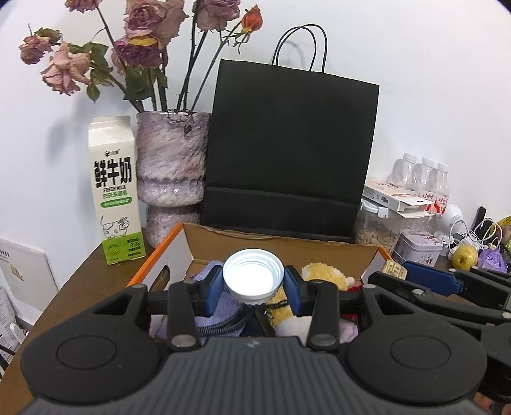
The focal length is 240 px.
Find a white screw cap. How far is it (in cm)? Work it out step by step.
Location: (253, 278)
Edges: (253, 248), (253, 305)
Size in the image = 305 - 248 = 57 px
Real size ≈ 3.7 cm
Distance = focal length · real size / size in the image = 240 · 3.7 / 57 = 15.6 cm
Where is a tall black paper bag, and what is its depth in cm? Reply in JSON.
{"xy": [291, 153], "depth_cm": 34.3}
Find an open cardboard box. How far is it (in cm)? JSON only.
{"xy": [188, 246], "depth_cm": 36.7}
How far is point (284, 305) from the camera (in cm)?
23.7
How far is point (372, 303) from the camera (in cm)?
8.0
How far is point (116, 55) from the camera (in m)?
0.29
